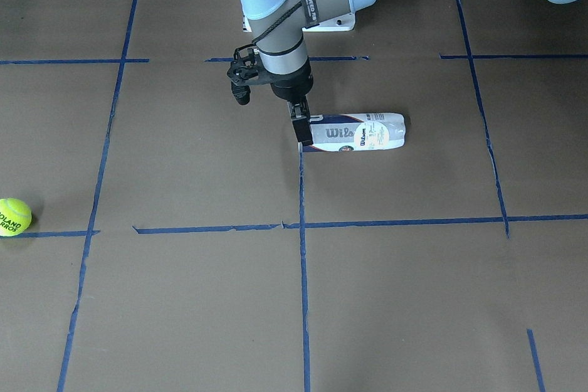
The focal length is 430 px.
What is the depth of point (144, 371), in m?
0.719
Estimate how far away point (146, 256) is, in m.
0.796
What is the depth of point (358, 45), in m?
1.015
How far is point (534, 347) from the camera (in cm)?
75.8
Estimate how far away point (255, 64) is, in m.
0.712
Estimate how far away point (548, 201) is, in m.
0.879
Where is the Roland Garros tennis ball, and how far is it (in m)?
(9, 217), 0.759 m
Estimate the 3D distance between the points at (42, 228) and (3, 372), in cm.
24.5
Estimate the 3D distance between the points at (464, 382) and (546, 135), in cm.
54.1
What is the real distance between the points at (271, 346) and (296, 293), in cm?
9.7
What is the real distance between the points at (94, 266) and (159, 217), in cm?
13.7
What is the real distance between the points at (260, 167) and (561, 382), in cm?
66.8
